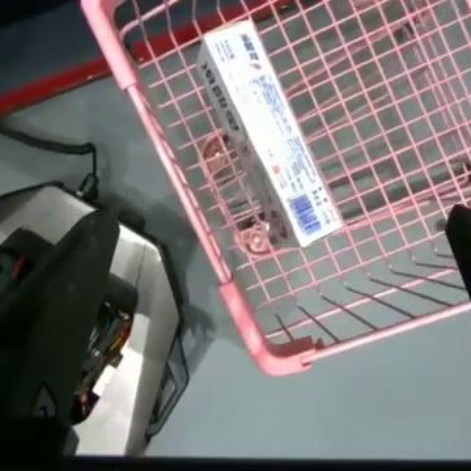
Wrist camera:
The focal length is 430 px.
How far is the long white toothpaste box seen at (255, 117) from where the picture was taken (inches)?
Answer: Somewhere near 14.6 in.
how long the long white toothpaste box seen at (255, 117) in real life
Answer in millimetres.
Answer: Estimated 198 mm.
